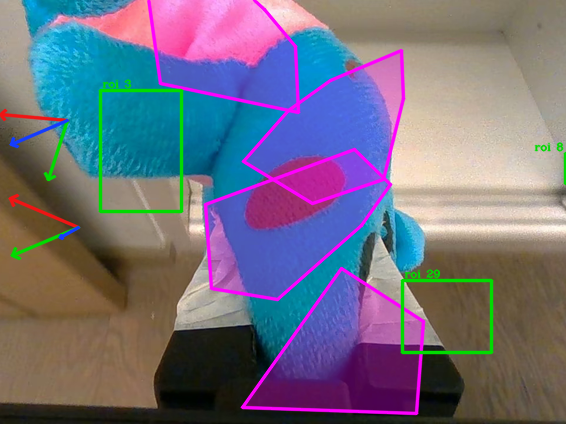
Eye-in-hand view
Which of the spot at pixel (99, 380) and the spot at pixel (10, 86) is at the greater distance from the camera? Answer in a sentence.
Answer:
That's the spot at pixel (99, 380).
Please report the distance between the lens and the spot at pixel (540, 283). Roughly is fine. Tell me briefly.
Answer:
Approximately 33 inches.
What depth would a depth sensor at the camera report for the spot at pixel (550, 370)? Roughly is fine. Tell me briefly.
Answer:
Estimated at 29 inches.
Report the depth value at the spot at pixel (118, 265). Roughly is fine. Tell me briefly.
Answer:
Looks like 30 inches.
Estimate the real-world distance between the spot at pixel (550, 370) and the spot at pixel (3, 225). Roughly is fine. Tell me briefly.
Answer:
36 inches or so.
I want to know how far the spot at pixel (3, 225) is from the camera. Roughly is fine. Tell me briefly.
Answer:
Estimated at 15 inches.
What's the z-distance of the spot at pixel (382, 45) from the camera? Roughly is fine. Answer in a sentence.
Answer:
It's roughly 40 inches from the lens.
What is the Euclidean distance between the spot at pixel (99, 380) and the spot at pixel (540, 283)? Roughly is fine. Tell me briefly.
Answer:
35 inches
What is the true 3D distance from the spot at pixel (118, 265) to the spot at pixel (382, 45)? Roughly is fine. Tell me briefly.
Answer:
Estimated: 34 inches.
